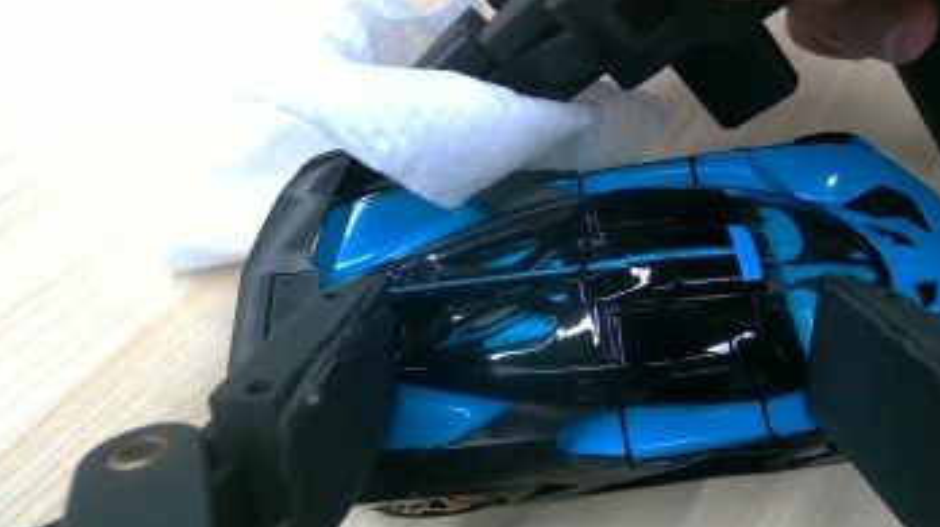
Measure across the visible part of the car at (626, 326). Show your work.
Actual size ~ 6.3 cm
Endpoints: (621, 170), (632, 486)
Size in the image = sqrt((632 - 621)**2 + (486 - 170)**2) = 316 px
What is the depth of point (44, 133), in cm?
16.8
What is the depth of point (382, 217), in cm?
10.6
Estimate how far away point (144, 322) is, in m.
0.138
